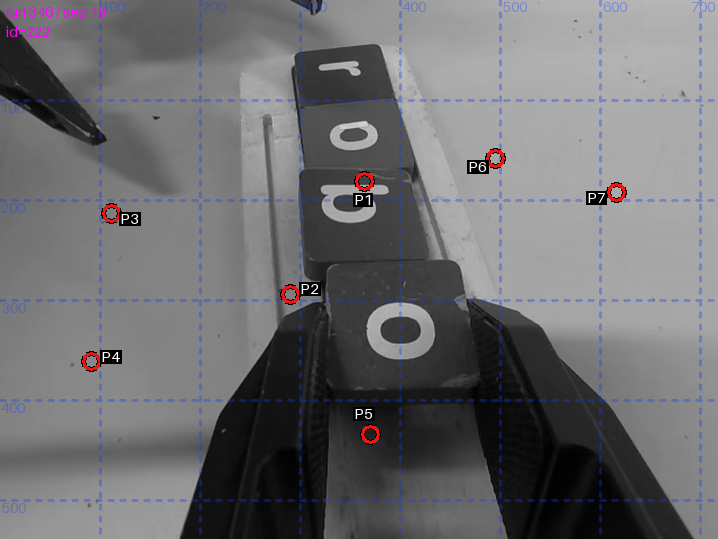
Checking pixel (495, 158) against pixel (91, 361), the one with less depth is pixel (91, 361).
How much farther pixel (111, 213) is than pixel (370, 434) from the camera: 0.038 m.
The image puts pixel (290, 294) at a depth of 0.110 m.
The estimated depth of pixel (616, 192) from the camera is 0.130 m.
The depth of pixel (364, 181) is 0.119 m.
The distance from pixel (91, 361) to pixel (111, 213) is 0.047 m.
